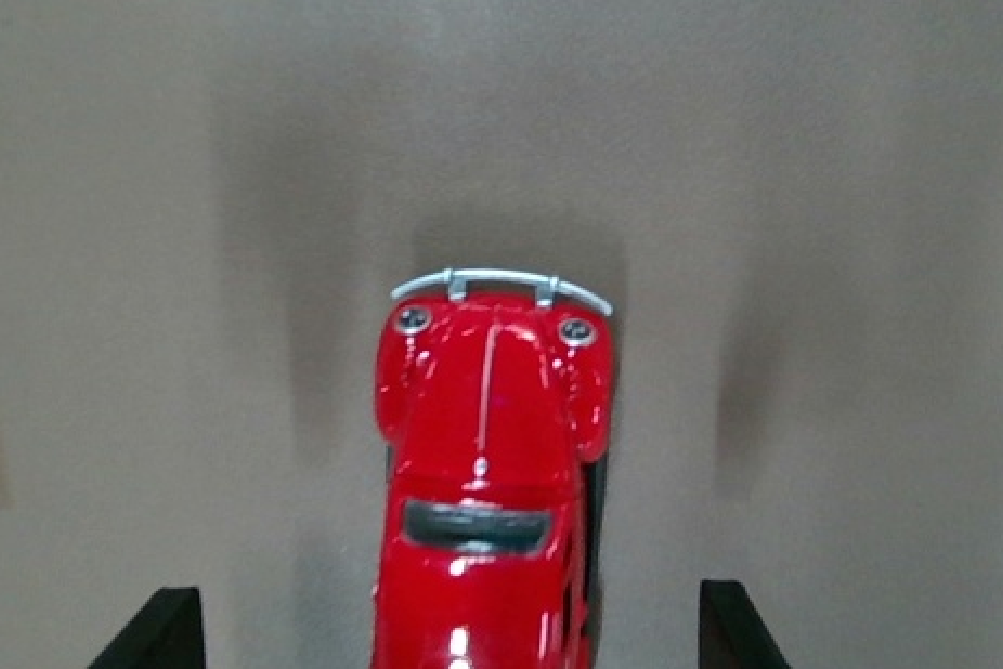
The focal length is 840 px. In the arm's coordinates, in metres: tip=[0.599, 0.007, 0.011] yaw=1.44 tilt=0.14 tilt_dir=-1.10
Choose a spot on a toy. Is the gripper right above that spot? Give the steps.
Toy: at (495, 373)
Spot straight below the gripper: (456, 601)
Gap right in the image ≈ 0.010 m
Gap up in the image ≈ 0.048 m
Image right, in the arm's axes = (cos(yaw), sin(yaw)) = (cos(1.44), sin(1.44)) = (0.130, 0.991)
Image up, in the arm's axes = (-sin(yaw), cos(yaw)) = (-0.991, 0.130)
Move = gap right · image right + gap up · image up = 0.010 · (0.130, 0.991) + 0.048 · (-0.991, 0.130) = (-0.046, 0.016) m
Goal = tip + move = (0.599, 0.007) + (-0.046, 0.016) = (0.553, 0.023) m
Distance to move = √((-0.046)² + 0.016²) = 0.049 m
Lined up (within 0.02 m)? 0.049 ≥ 0.02, so no
